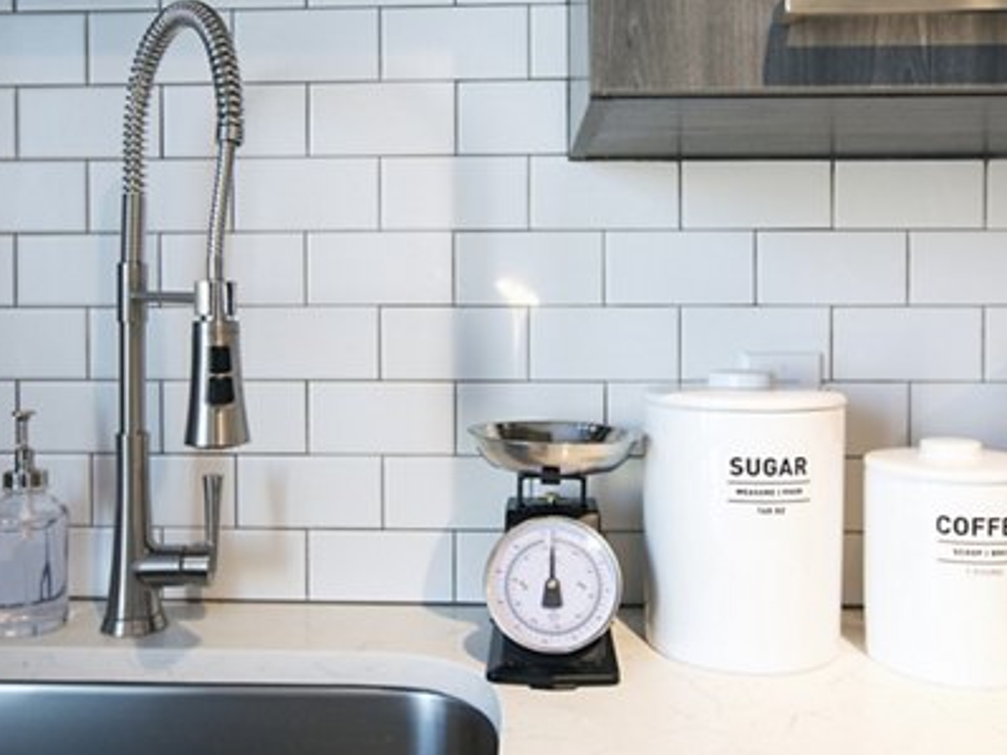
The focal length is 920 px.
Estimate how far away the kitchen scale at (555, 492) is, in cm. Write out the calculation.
Edge pixels: (555, 419), (555, 689)
True size ≈ 24.7 cm
Size in pixels = 689 − 419 = 270 px
Distance = focal length × true size / size in pixels = 920 × 24.7 / 270 = 84.2 cm
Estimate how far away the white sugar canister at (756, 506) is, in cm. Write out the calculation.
Edge pixels: (742, 372), (742, 673)
True size ≈ 27.7 cm
Size in pixels = 673 − 372 = 301 px
Distance = focal length × true size / size in pixels = 920 × 27.7 / 301 = 84.7 cm
